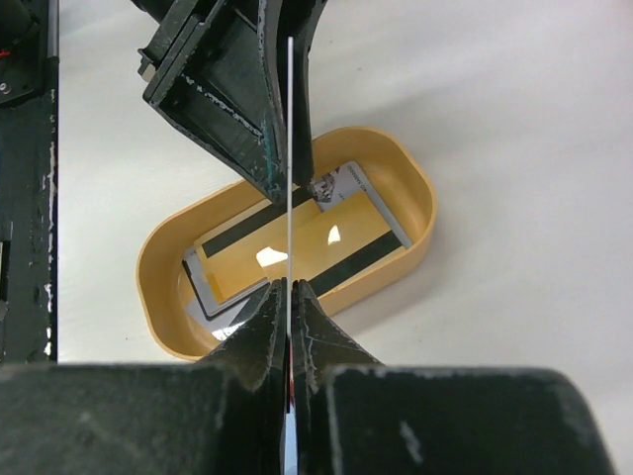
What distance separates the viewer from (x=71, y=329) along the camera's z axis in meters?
0.31

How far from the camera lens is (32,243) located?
13.48 inches

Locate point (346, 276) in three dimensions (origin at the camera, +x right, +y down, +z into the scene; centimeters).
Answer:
(1.9, 2.5, 27.5)

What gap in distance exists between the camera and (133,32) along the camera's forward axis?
16.91 inches

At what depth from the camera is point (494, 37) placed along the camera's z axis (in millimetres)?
350

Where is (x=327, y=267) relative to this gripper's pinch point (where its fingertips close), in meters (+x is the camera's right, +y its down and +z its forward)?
(0.016, 0.002, 0.130)

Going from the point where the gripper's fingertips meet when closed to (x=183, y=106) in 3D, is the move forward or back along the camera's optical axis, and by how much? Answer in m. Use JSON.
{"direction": "forward", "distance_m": 0.068}

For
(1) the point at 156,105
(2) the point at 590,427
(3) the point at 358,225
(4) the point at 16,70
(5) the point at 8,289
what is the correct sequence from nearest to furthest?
(2) the point at 590,427
(1) the point at 156,105
(3) the point at 358,225
(5) the point at 8,289
(4) the point at 16,70

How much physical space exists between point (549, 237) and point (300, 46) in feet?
0.64

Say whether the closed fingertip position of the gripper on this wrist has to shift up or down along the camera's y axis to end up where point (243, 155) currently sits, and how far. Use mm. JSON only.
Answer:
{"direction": "up", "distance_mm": 60}

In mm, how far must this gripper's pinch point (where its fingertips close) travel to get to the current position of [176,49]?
131

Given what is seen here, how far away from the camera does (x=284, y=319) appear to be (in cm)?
10.4

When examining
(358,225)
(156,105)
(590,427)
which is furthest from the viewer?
(358,225)

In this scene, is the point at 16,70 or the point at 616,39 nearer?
the point at 616,39

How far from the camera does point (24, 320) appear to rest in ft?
1.03

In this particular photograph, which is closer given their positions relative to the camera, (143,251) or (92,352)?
(143,251)

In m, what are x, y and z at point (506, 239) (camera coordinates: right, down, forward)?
(0.123, 0.002, 0.282)

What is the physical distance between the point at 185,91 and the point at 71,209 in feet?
0.67

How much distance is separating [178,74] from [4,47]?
368 mm

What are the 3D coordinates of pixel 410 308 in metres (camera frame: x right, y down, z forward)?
(0.060, 0.045, 0.274)

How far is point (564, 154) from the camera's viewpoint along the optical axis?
299mm

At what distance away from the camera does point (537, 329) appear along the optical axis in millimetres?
258

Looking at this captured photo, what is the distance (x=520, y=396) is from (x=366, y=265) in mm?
243

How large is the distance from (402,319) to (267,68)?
0.17 metres

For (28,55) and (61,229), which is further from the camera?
(28,55)

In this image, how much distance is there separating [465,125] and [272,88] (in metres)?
0.18

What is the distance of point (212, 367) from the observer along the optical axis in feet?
0.11
